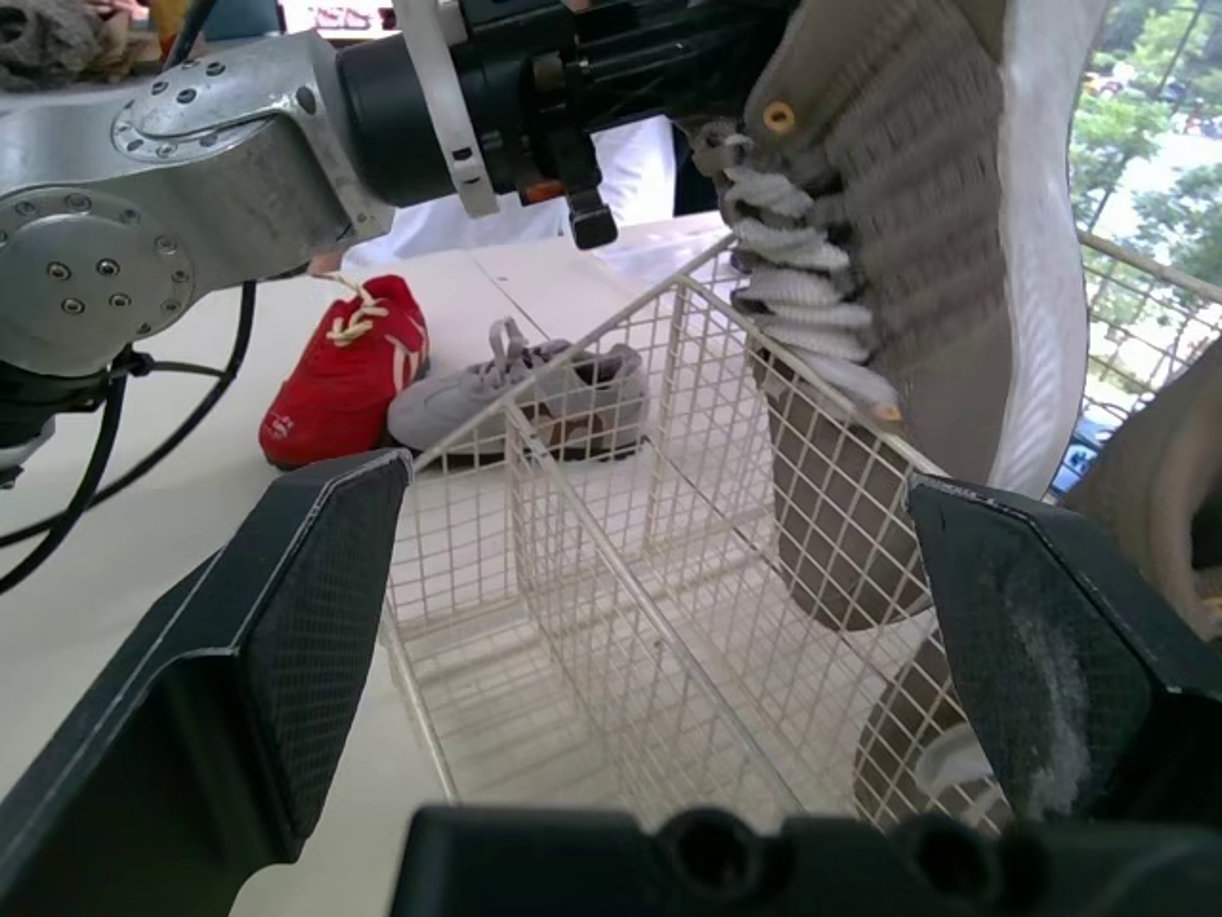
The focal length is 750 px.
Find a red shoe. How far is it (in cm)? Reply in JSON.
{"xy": [367, 352], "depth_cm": 47.4}
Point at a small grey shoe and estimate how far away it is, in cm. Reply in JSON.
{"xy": [430, 409], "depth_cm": 47.7}
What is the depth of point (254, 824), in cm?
6.5
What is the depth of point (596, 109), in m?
0.19
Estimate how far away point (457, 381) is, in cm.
48.5
